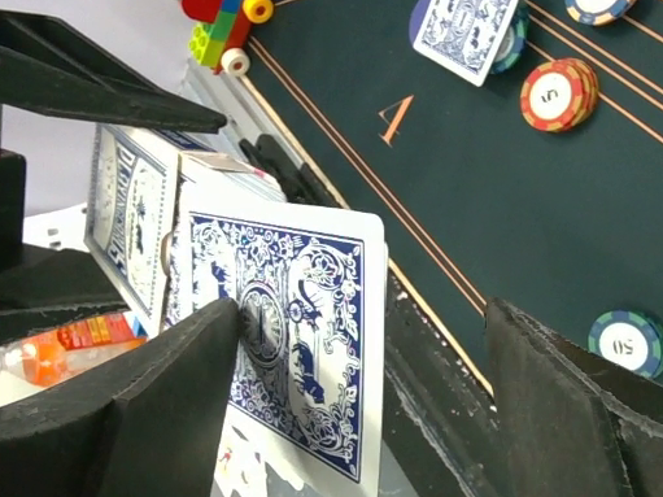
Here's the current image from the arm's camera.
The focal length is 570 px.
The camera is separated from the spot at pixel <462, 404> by 40.1 cm.
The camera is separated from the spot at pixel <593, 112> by 31.4 cm.
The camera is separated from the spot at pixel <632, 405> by 7.8 cm.
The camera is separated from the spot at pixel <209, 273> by 16.0 cm.
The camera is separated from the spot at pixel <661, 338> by 28.7 cm.
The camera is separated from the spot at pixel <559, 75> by 31.4 cm.
